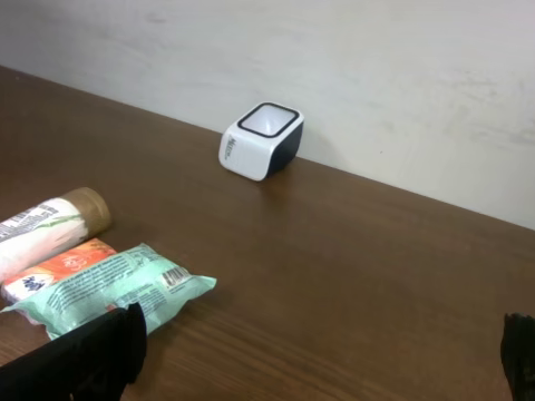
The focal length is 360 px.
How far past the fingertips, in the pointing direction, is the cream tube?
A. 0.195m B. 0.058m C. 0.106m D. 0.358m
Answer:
A. 0.195m
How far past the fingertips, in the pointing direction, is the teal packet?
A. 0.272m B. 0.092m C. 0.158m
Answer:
C. 0.158m
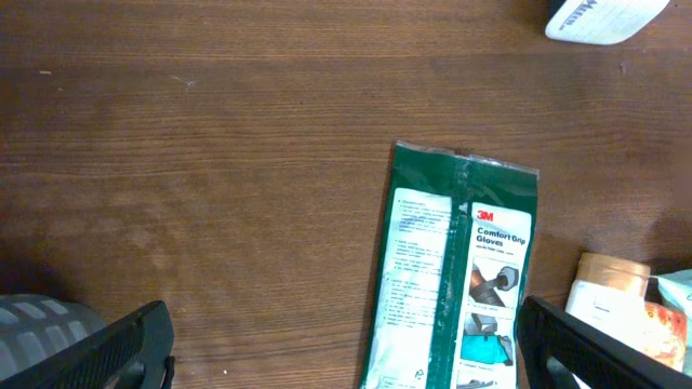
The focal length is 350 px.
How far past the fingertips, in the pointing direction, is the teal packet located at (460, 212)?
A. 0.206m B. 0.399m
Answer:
A. 0.206m
